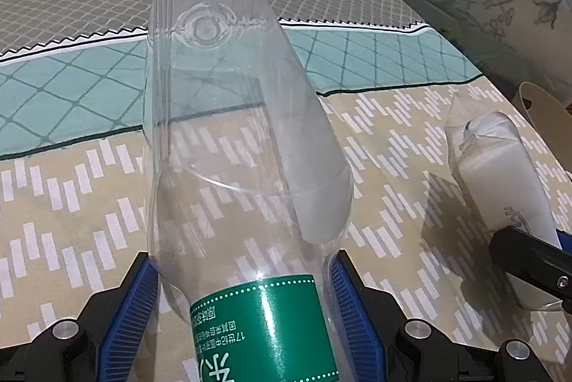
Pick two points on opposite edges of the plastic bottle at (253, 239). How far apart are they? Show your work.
Actual size: about 6.4 cm
Endpoints: (149, 247), (342, 234)
Size in the image = sqrt((342 - 149)^2 + (247 - 234)^2) = 193 px
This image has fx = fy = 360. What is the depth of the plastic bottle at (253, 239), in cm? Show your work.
Distance from the camera = focal length * actual size / size in the image = 360 * 6.4 / 193 = 11.9 cm
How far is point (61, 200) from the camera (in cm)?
13.8
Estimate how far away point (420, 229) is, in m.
0.17
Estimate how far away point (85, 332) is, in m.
0.07
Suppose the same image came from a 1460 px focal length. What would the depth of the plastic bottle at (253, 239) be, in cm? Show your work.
Distance from the camera = focal length * actual size / size in the image = 1460 * 6.4 / 193 = 48.4 cm
